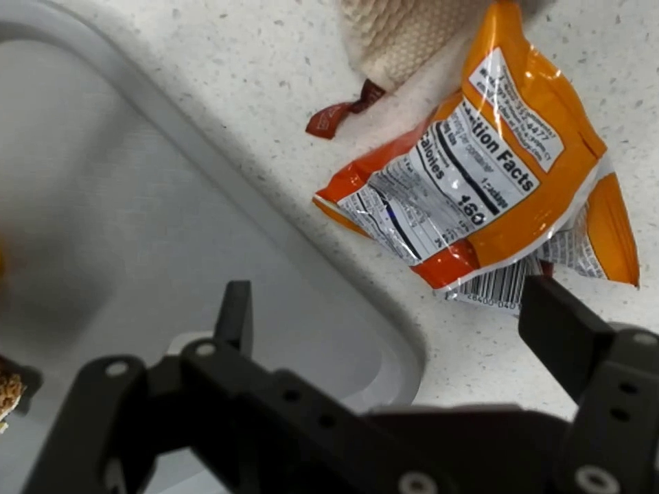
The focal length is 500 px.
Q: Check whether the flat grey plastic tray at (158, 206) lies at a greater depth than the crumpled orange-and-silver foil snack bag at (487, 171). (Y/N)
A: Y
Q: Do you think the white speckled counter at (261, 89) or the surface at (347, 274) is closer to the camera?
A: That's the white speckled counter at (261, 89).
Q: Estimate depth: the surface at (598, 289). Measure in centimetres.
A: 27 centimetres, roughly.
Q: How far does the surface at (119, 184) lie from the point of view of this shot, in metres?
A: Roughly 0.23 metres from the viewpoint.
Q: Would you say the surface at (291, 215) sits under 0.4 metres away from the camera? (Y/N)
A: Y
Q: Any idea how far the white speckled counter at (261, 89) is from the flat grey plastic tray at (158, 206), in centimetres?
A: Looks like 8 centimetres.
